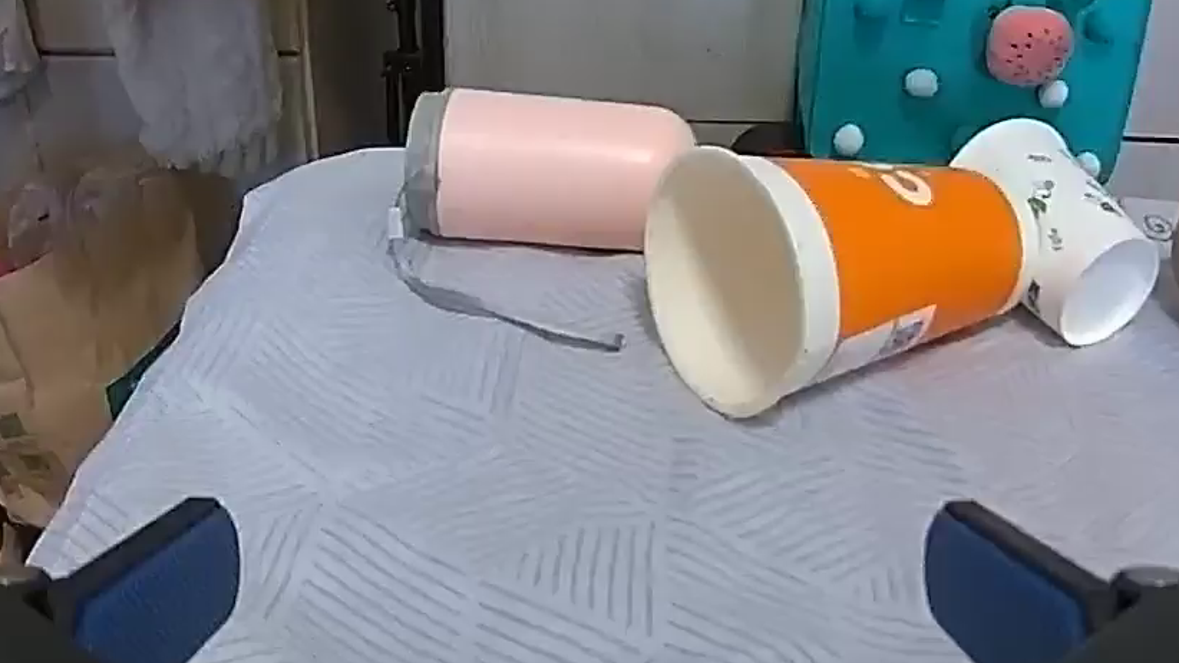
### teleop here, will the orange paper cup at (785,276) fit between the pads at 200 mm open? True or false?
True

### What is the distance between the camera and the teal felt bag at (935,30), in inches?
33.2 in

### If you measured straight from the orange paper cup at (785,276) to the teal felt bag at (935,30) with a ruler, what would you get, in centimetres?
59.3 cm

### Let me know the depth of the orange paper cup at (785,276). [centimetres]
33.6 cm

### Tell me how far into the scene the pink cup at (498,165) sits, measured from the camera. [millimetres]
434 mm

